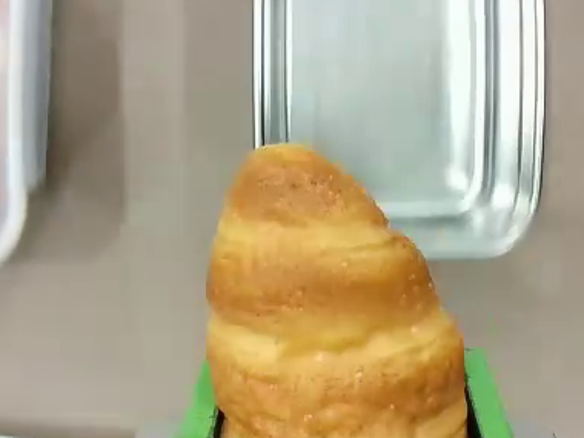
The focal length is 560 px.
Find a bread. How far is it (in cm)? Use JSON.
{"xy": [334, 381], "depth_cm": 9.6}
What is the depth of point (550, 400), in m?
0.32
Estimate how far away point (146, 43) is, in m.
0.27
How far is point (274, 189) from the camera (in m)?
0.11
